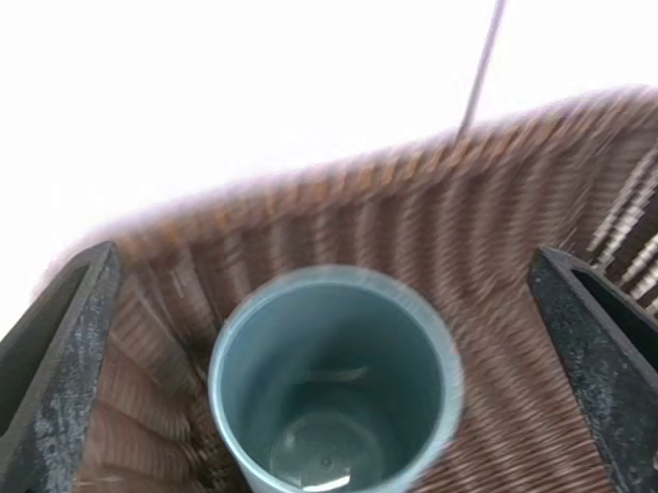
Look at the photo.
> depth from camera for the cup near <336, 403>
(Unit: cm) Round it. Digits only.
26
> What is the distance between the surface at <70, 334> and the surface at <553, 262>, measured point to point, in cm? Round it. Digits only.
9
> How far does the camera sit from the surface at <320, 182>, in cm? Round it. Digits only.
24
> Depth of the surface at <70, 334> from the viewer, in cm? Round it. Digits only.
9
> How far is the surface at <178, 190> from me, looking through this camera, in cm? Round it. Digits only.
22
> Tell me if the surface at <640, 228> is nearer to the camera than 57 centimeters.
yes
